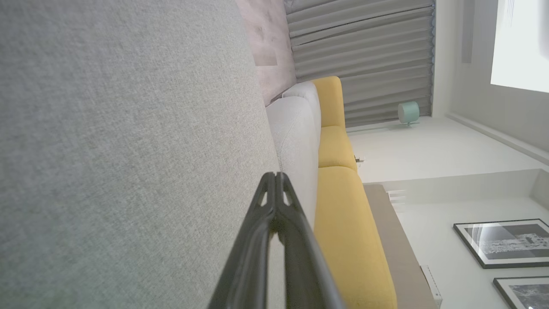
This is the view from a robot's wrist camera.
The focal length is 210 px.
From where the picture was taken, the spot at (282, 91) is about 2.283 m away.
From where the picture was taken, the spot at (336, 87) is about 2.653 m away.
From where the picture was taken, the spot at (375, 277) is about 0.807 m away.
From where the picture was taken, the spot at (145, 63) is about 0.141 m away.
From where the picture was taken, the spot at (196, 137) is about 0.180 m away.
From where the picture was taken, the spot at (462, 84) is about 2.818 m away.
